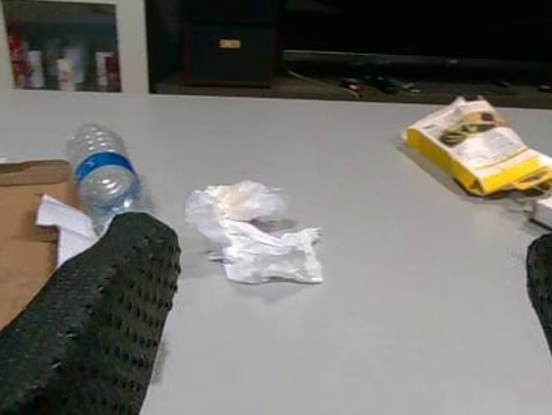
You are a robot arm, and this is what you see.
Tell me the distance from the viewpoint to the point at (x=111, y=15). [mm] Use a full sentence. In this image, the depth of the point at (x=111, y=15) is roughly 1189 mm.
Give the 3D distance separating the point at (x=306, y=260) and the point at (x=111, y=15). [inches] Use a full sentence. distance from the point at (x=306, y=260) to the point at (x=111, y=15) is roughly 40 in
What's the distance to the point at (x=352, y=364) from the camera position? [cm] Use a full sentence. From the viewpoint of this photo, the point at (x=352, y=364) is 31 cm away.
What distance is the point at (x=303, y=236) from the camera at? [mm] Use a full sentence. From the viewpoint of this photo, the point at (x=303, y=236) is 427 mm away.
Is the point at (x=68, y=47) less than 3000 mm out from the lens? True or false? True.
